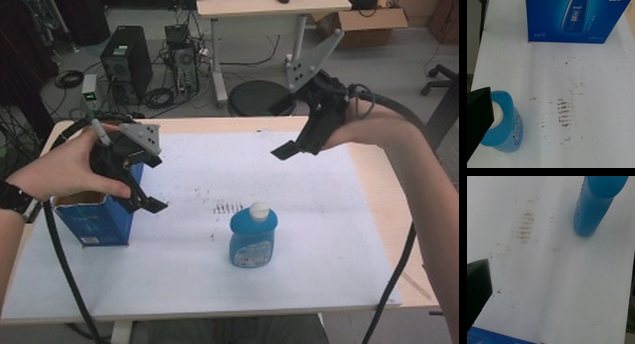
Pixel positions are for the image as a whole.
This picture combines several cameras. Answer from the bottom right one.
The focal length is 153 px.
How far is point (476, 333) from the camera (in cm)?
27.7
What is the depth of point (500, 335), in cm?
28.9
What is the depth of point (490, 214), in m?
0.350
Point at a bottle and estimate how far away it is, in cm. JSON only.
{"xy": [593, 207], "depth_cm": 22.0}
